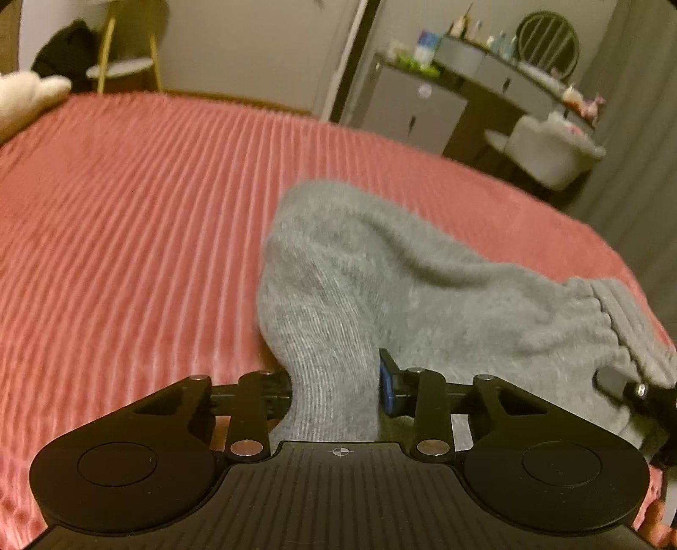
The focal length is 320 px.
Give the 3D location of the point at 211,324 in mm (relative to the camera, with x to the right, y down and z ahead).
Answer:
(-81, 26, 183)

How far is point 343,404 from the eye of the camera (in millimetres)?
111

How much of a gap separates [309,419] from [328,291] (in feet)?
0.179

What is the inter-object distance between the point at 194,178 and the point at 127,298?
145 millimetres

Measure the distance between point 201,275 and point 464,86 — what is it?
1381 millimetres

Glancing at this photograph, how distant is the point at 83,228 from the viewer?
7.47 inches

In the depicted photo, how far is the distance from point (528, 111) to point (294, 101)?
47.06 inches

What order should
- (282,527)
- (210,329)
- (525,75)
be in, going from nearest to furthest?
(282,527)
(210,329)
(525,75)

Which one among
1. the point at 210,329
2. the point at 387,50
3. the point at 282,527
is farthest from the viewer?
the point at 387,50

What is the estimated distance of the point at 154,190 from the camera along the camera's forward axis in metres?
0.241

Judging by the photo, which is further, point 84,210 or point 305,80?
point 305,80

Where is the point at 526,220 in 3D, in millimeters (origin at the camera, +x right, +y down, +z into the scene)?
(297, -99, 443)

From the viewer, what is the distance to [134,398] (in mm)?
136

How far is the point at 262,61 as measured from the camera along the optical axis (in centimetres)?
130.9

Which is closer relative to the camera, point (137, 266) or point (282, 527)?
point (282, 527)

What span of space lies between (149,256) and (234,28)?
164.2 cm

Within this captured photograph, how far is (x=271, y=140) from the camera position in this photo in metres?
0.348

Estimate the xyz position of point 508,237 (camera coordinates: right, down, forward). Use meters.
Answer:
(0.221, -0.059, 0.379)

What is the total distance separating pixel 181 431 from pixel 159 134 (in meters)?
0.364

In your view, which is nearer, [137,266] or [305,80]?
[137,266]

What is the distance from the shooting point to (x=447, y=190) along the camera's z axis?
0.406 m

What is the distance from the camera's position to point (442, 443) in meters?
0.063

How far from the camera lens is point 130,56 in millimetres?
1081
